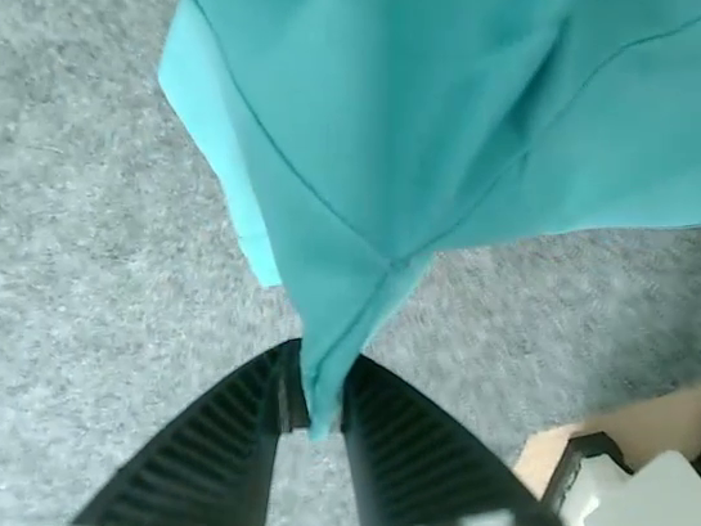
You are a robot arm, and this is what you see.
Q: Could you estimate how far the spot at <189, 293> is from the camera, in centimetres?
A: approx. 19.4 cm
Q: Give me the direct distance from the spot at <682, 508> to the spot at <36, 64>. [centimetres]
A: approx. 24.2 cm
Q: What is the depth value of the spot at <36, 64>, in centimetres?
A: approx. 16.7 cm
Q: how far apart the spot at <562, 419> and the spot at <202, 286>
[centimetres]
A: approx. 13.6 cm
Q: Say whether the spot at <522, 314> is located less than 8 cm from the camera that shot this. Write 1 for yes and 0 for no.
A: 0
